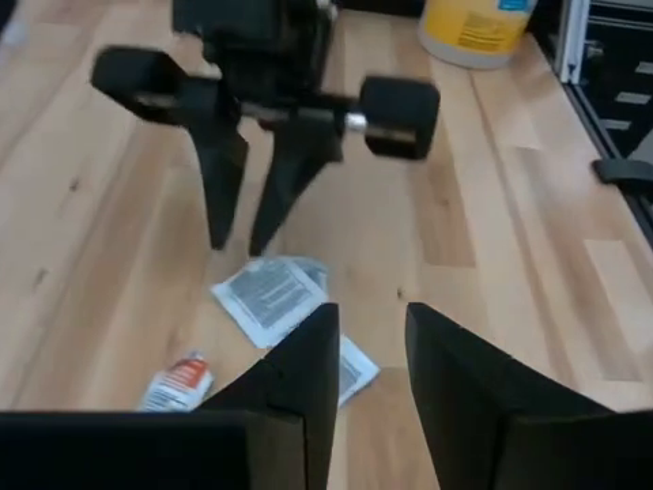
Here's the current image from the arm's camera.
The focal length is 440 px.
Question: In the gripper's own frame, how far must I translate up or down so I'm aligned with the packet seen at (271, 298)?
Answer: 5.9 cm down

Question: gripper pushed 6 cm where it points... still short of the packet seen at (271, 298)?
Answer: yes

